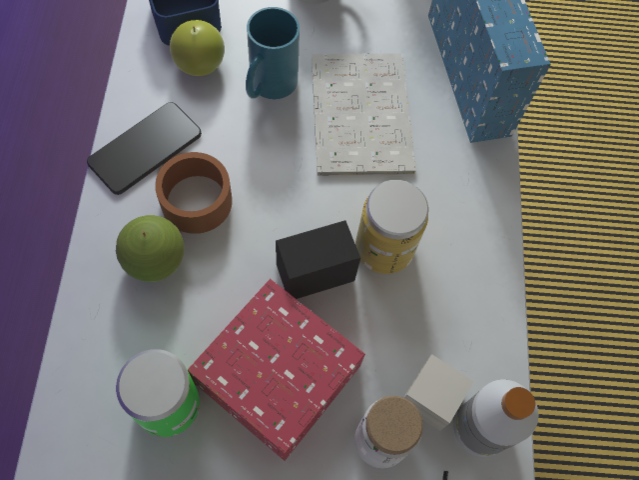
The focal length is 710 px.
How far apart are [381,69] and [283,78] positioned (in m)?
0.153

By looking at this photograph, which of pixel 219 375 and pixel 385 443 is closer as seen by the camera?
pixel 385 443

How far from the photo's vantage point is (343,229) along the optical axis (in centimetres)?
84.4

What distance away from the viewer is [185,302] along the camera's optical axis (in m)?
0.878

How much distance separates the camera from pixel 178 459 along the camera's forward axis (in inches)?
31.60

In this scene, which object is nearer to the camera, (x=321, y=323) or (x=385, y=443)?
(x=385, y=443)

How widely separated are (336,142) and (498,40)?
247 mm

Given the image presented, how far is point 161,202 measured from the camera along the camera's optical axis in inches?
34.61

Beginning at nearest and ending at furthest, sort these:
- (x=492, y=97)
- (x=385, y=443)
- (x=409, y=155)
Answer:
(x=385, y=443)
(x=492, y=97)
(x=409, y=155)

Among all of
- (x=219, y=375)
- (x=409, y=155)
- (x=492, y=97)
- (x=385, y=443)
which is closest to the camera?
(x=385, y=443)

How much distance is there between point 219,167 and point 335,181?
0.523 ft

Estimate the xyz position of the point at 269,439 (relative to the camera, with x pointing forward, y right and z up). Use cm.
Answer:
(75.8, -5.4, -21.2)

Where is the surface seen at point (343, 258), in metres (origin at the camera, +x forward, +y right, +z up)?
(0.829, 0.028, -0.021)

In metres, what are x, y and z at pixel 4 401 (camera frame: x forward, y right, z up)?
(0.975, -0.431, -0.221)

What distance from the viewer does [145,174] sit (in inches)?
37.02

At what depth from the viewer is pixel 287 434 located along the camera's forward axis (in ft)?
2.498

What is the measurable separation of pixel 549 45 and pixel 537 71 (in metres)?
1.494

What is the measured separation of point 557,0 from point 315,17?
152.2 centimetres

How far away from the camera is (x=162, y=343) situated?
0.856m

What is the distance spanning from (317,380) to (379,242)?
172mm

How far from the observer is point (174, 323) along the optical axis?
2.844 feet

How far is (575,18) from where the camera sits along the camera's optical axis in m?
2.275
